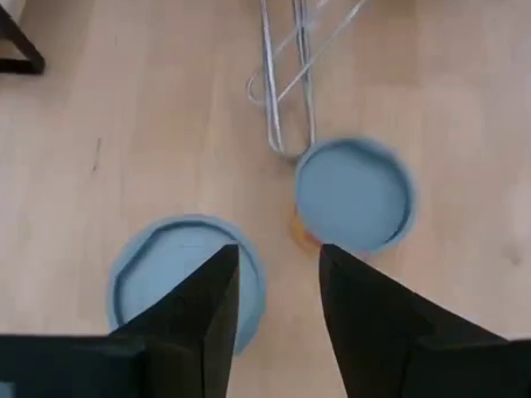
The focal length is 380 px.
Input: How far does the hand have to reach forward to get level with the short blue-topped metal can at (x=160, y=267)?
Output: 4.0 cm
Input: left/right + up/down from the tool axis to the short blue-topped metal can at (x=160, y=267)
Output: left 4.4 cm, down 2.7 cm
